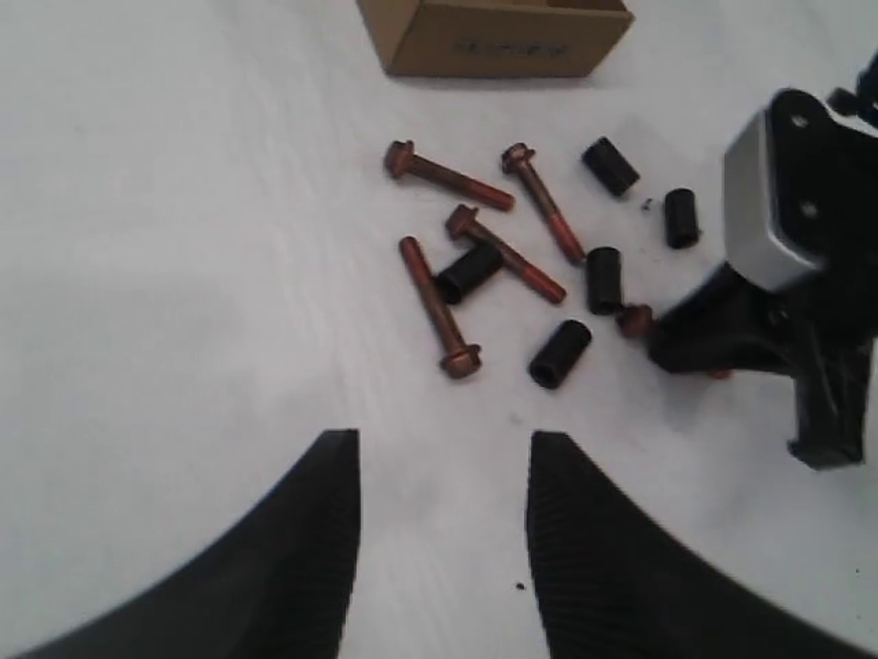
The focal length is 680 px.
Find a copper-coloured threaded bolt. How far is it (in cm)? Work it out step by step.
Location: (516, 158)
Edges: (510, 149), (585, 253)
Size in pixels = √((585 − 510)² + (253 − 149)²) = 128 px
Actual size ≈ 7.2 cm
Depth = focal length × actual size ÷ size in pixels = 680 × 7.2 ÷ 128 = 38.2 cm
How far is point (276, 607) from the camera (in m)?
0.066
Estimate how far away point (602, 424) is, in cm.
34.0
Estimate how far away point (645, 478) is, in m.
0.333
